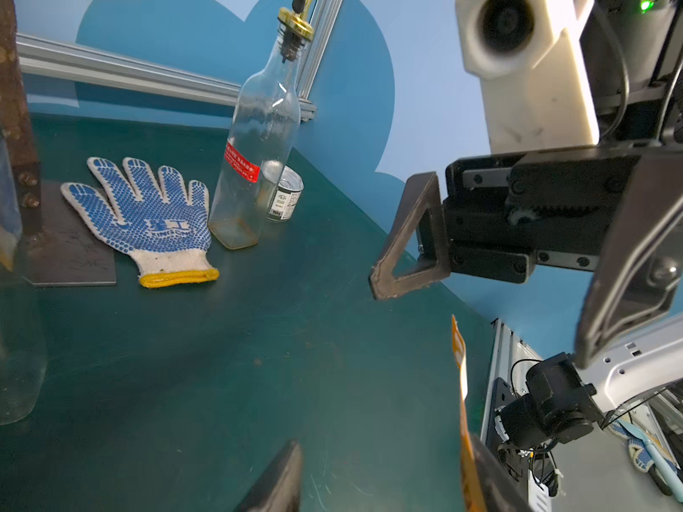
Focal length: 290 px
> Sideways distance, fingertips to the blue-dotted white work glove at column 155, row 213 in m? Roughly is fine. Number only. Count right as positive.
-0.27
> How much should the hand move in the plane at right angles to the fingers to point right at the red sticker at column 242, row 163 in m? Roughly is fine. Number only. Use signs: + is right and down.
-0.16, -0.05
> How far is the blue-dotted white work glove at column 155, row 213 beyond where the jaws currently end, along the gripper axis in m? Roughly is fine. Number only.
0.28
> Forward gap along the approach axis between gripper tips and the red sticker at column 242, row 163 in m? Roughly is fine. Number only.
0.28
